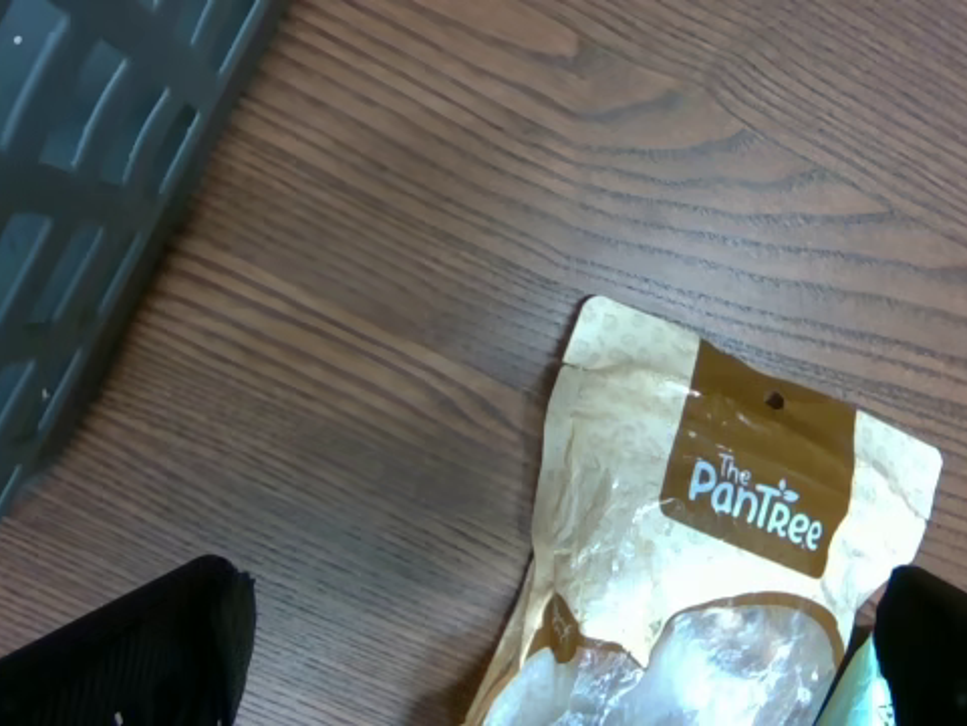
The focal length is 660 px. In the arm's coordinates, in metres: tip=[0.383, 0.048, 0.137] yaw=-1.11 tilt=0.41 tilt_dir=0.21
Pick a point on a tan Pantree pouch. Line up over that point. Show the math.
Tan Pantree pouch: at (736, 497)
Spot straight below the gripper: (510, 434)
Gap right in the image: about 0.073 m
Gap up in the image: about -0.015 m
Image right, in the arm's axes = (cos(yaw), sin(yaw)) = (cos(-1.11), sin(-1.11)) = (0.445, -0.896)
Image up, in the arm's axes = (-sin(yaw), cos(yaw)) = (0.896, 0.445)
Move = gap right * image right + gap up * image up = 0.073 * (0.445, -0.896) + (-0.015) * (0.896, 0.445) = (0.019, -0.072) m
Target = tip + move = (0.383, 0.048) + (0.019, -0.072) = (0.402, -0.024) m
Length of the move = sqrt(0.019^2 + (-0.072)^2) = 0.074 m
Already lined up (within 0.02 m)? 0.074 >= 0.02, so no
